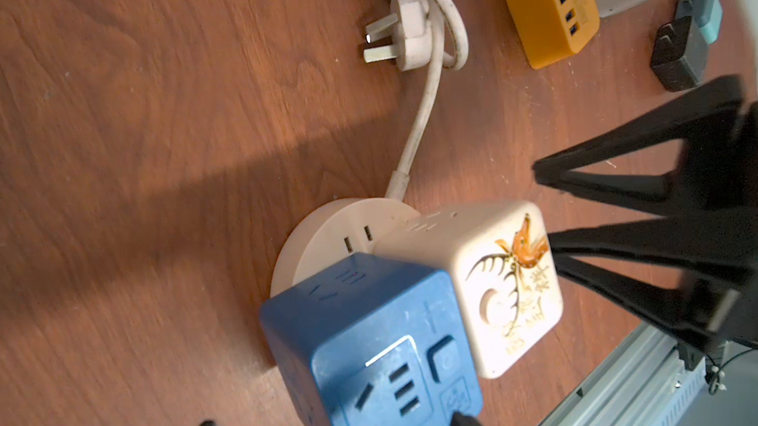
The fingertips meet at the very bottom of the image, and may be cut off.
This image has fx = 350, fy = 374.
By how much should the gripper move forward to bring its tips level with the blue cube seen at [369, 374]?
Approx. 1.6 cm
